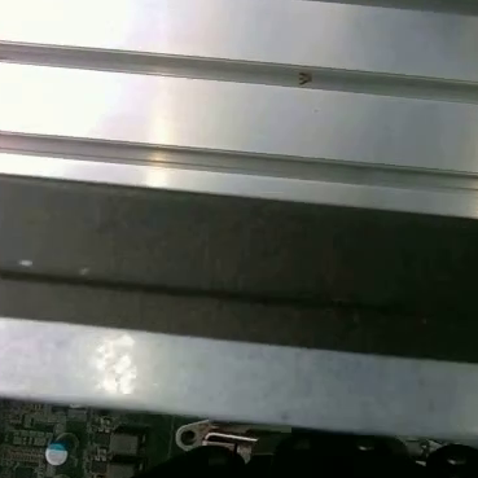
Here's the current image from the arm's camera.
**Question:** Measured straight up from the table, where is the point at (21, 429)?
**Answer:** 27 mm

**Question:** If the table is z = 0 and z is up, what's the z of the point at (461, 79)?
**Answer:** 0 mm

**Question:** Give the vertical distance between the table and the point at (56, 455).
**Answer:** 36 mm

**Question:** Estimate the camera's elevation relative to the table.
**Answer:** 219 mm

